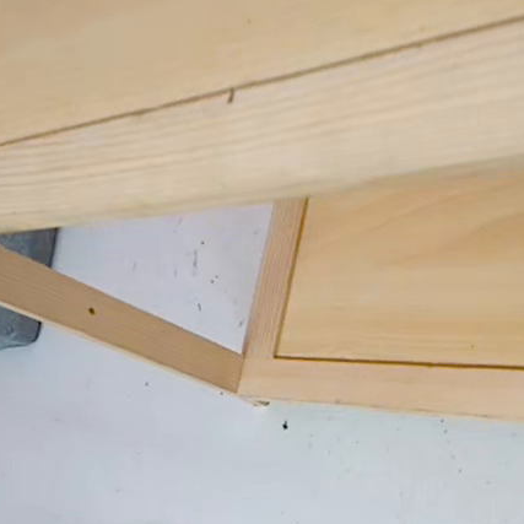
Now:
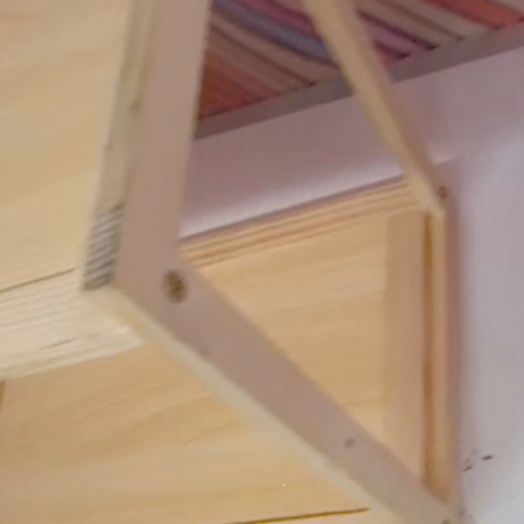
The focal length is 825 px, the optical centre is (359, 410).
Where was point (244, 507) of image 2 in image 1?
out of view
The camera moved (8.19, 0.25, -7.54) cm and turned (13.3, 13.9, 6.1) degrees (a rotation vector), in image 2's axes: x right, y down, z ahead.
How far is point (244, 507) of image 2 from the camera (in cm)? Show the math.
In image 1: out of view, so can't triangulate
Depth by eye ≈ 38.2 cm
